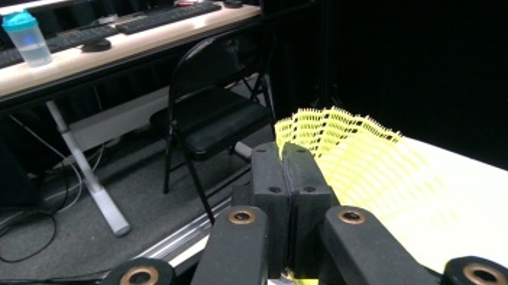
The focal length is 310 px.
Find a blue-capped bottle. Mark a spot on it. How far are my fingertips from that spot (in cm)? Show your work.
Where the fingertips would meet: pixel (286, 187), depth ≈ 11.2 cm
Blue-capped bottle: pixel (26, 35), depth ≈ 94.8 cm
Forward = object depth - fingertip depth = 94.8 - 11.2 = 83.6 cm
Right of the fingertips ≈ -71.1 cm
Down from the fingertips ≈ -41.3 cm
Distance = √(forward² + right² + down²) = √(83.6² + (-71.1)² + (-41.3)²) = 117.3 cm
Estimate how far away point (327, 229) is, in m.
0.076
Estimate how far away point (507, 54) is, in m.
0.903
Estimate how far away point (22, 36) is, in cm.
94.4
